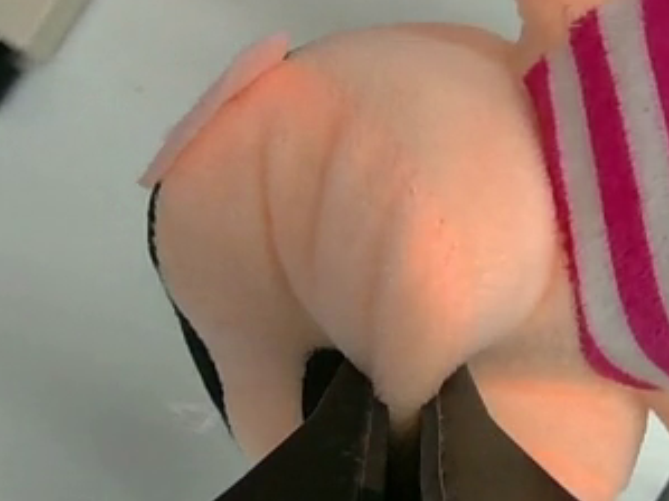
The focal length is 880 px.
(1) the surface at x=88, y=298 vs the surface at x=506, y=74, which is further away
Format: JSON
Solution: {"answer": "surface at x=88, y=298"}
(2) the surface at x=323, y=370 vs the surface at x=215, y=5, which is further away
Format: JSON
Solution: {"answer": "surface at x=215, y=5"}
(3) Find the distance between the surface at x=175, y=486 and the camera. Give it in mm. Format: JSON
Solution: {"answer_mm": 358}
